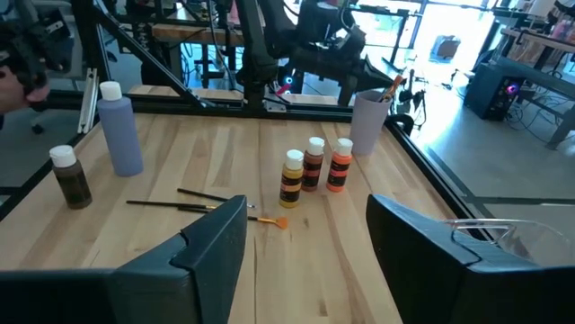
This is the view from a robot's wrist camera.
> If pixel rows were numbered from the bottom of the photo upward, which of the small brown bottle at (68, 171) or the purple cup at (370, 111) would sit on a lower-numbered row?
The small brown bottle
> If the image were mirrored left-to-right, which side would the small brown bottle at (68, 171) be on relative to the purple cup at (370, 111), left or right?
Right
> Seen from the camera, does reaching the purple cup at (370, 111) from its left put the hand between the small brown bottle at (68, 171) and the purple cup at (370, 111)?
Yes
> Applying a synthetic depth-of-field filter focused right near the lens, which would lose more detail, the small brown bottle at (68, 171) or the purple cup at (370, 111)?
The purple cup
